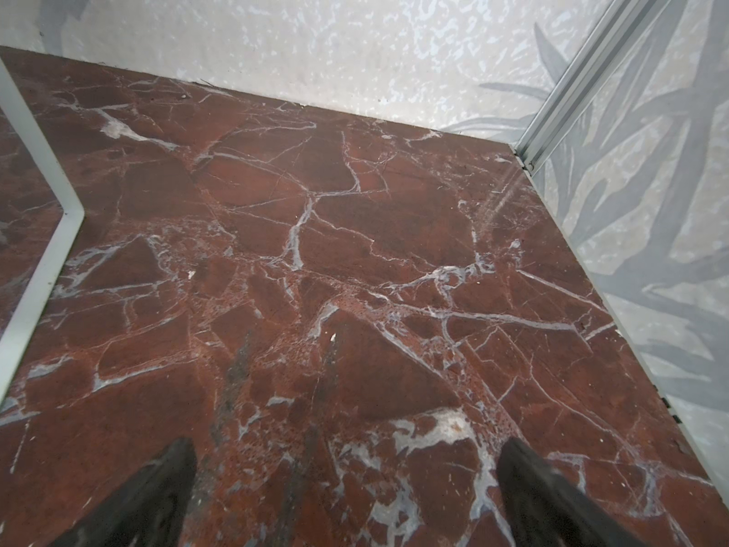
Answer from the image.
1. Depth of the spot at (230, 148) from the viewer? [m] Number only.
0.280
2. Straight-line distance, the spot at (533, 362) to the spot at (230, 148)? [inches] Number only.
11.9
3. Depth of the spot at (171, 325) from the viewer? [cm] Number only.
17.5
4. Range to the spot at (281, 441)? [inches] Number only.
6.2
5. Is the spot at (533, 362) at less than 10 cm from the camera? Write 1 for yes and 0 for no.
0
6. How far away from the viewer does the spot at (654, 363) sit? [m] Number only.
0.317
